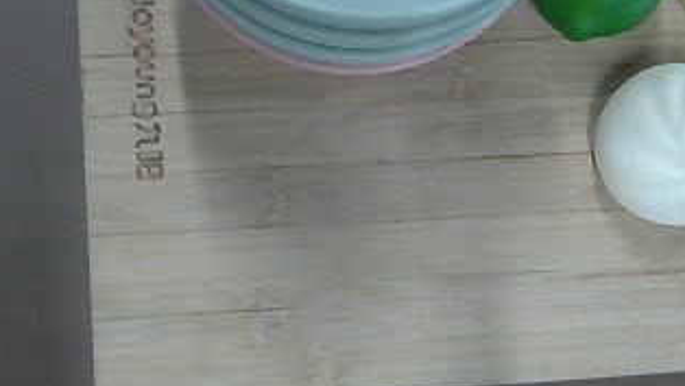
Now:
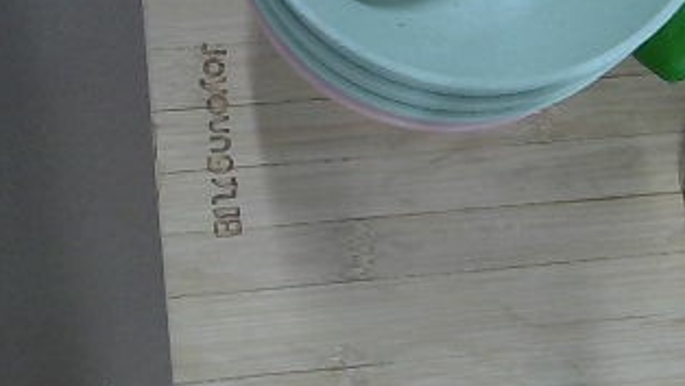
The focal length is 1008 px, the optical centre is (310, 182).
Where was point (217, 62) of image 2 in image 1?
[145, 12]
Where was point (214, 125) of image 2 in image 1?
[141, 72]
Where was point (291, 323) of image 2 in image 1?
[207, 265]
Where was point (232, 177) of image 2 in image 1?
[156, 123]
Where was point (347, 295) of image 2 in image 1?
[263, 240]
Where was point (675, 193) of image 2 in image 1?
[583, 153]
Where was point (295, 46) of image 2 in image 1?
out of view
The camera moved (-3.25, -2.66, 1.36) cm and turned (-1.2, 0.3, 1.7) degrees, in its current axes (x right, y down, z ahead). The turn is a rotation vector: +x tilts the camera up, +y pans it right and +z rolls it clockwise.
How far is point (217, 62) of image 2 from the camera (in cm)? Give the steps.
Match in image 1: (145, 12)
Lens distortion: small
With the camera's turn undone = (145, 12) rotated by (1.2, -0.3, -1.7) degrees = (134, -5)
Shift in x = 134 − 217 = -83 px
Pixels from centre = 134 − 310 = -176 px
Depth = (focal length × move right − pixels from centre × move ahead) / shift = (1008 × (-3.25) − (-176) × 1.36) / (-83) = (-3276 − (-239.36)) / (-83) = -3036.64 / (-83) = 36.6 cm
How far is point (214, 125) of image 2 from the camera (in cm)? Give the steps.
Match in image 1: (141, 72)
Lens distortion: small
With the camera's turn undone = (141, 72) rotated by (1.2, -0.3, -1.7) degrees = (132, 56)
Shift in x = 132 − 214 = -82 px
Pixels from centre = 132 − 310 = -178 px
Depth = (focal length × move right − pixels from centre × move ahead) / shift = (1008 × (-3.25) − (-178) × 1.36) / (-82) = (-3276 − (-242.08)) / (-82) = -3033.92 / (-82) = 37.0 cm
